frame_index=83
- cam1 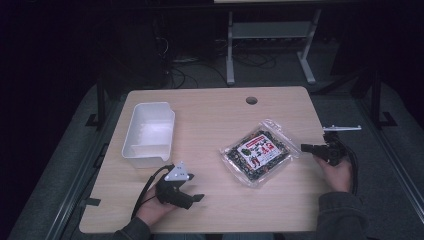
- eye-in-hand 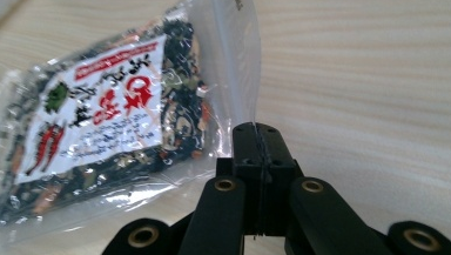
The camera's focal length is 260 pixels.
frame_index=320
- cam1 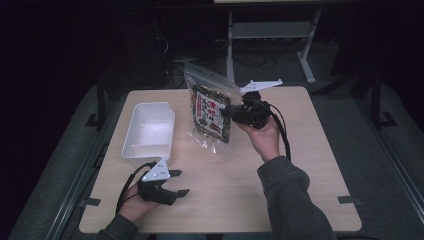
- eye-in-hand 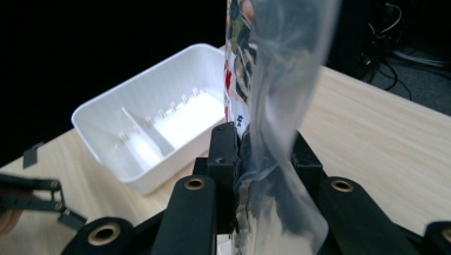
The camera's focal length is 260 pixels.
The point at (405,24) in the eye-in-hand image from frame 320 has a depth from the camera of fifty-six inches.
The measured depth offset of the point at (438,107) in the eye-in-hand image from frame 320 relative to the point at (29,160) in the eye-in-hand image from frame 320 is thirty inches.
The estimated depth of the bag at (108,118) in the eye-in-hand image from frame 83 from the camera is seven inches.
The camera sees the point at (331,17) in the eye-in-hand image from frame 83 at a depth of seven inches.
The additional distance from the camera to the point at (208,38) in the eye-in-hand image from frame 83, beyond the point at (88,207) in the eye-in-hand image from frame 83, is one inch.
